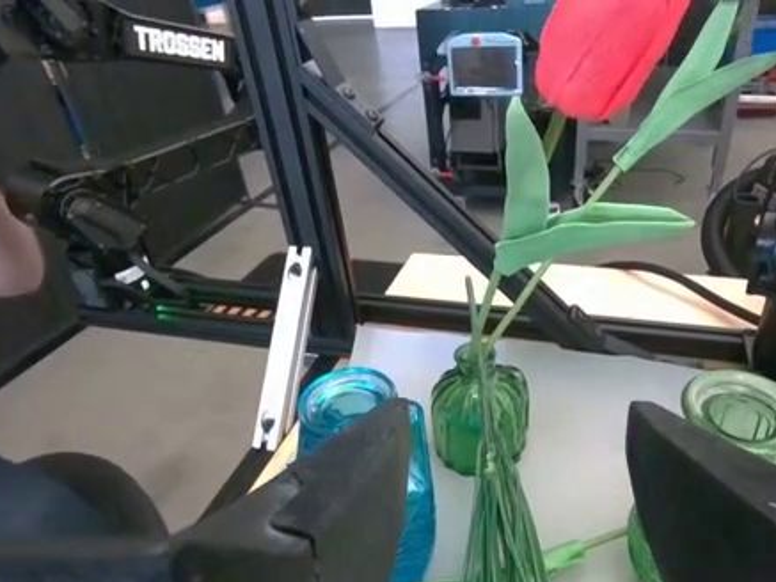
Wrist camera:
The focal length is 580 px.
Should the gripper move right or left so that it ends up farther from the blue vase at pixel (x=419, y=504)?
right
If the robot picked up the small green vase at pixel (x=473, y=410), would it need to carry it left or right to reach the wide green vase at pixel (x=744, y=414)?
right
To reach where the wide green vase at pixel (x=744, y=414) sits, must the small green vase at pixel (x=473, y=410) move closer to the camera or farther from the camera?
closer
Which way, up or down in the image, would the blue vase at pixel (x=419, y=504) have to slide to end up at the wide green vase at pixel (x=744, y=414)?
up
Using the blue vase at pixel (x=419, y=504) as the anchor, which vertical direction in the image is the small green vase at pixel (x=473, y=410)? Answer up or down.
up
